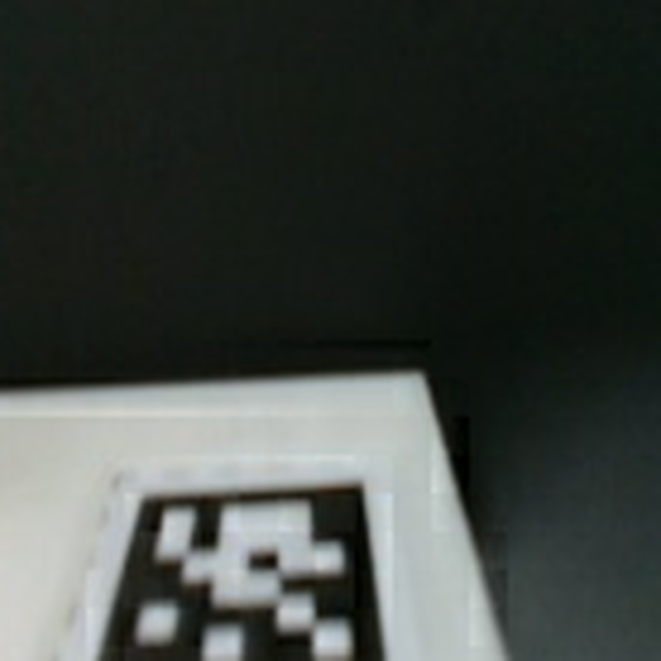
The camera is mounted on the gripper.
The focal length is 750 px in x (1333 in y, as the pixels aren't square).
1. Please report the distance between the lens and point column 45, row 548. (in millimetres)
About 64 mm
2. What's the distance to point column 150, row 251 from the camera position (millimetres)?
About 86 mm
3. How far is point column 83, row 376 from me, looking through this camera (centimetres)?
About 8.7 cm
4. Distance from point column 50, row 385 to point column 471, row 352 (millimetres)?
About 49 mm
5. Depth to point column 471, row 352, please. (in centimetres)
About 8.8 cm
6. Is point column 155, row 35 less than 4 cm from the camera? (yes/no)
No
